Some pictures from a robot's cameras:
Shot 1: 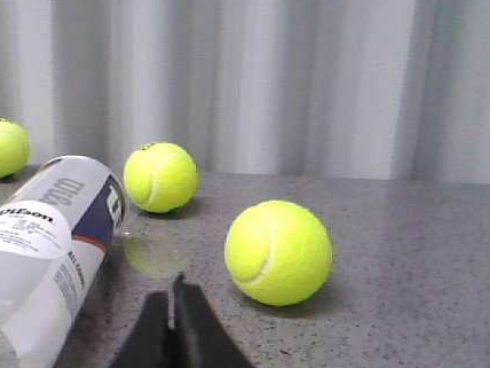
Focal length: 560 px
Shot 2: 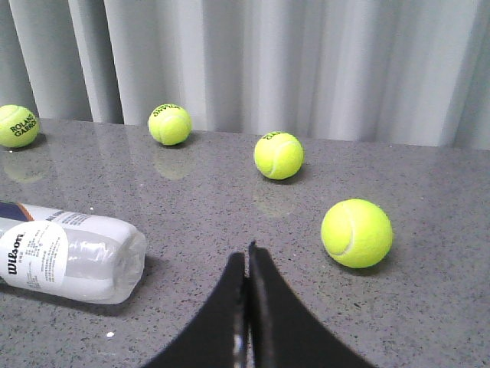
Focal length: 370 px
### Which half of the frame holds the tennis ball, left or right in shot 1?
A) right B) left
B

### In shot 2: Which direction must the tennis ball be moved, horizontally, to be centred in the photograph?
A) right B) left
B

